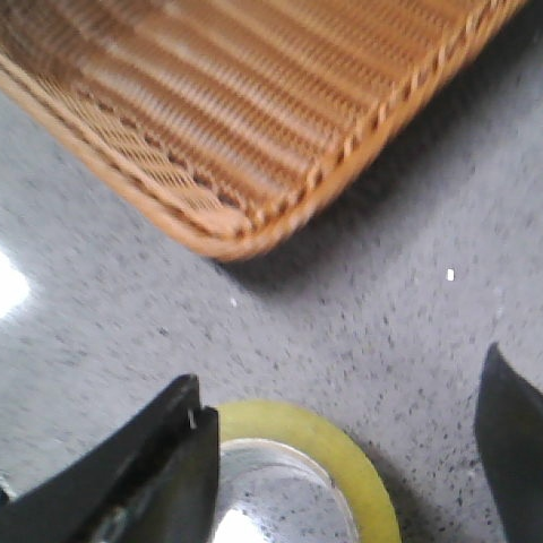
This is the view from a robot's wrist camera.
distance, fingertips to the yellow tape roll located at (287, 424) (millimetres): 100
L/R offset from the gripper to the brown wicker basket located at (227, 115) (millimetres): left 65
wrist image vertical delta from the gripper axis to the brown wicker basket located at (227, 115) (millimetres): up 34
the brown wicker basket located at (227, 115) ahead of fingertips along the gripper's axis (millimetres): 237
